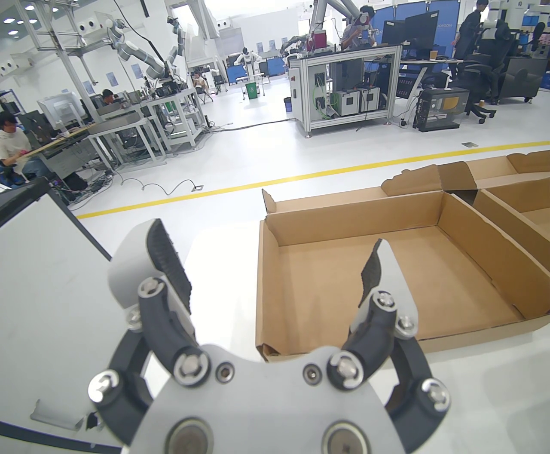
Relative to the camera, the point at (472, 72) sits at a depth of 2.42 metres.
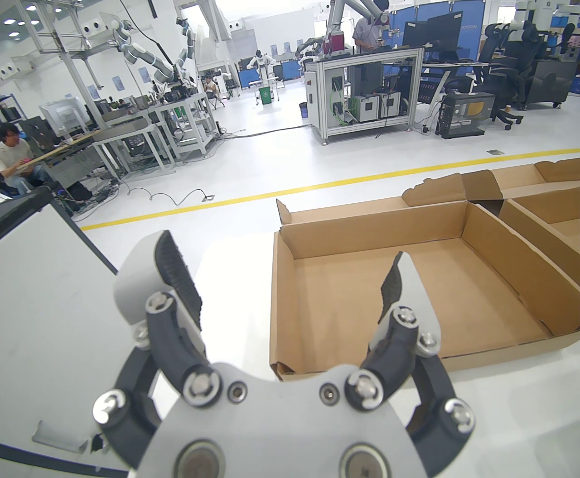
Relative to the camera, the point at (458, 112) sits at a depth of 2.32 metres.
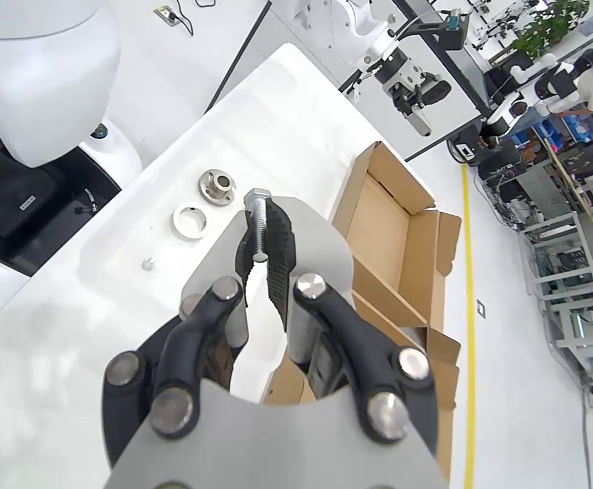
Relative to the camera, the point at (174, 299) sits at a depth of 0.33 metres.
